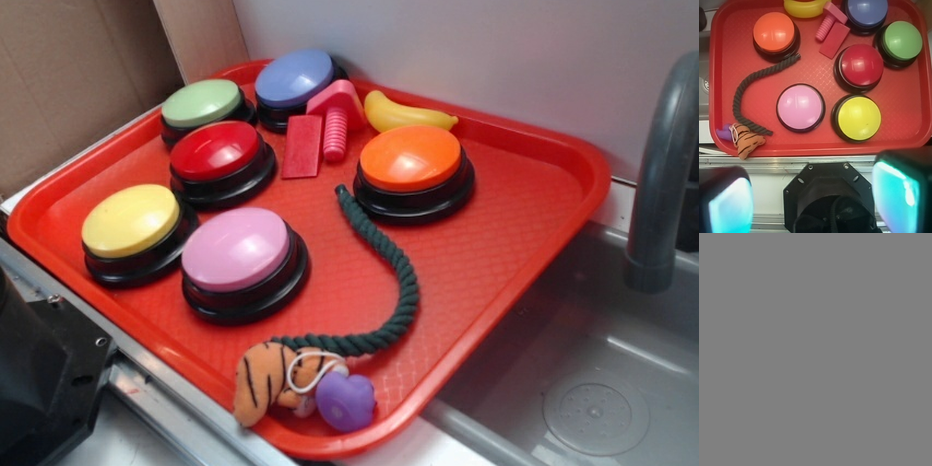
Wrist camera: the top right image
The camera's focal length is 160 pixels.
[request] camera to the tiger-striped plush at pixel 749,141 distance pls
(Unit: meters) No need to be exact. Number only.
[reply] 0.25
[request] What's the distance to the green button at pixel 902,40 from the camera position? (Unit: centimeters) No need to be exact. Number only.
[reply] 26
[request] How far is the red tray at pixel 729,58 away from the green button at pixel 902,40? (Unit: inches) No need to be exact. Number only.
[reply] 12
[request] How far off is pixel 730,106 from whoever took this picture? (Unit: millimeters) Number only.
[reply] 286
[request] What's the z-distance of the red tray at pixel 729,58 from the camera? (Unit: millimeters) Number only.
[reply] 292
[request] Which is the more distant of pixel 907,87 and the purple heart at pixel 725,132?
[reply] pixel 907,87
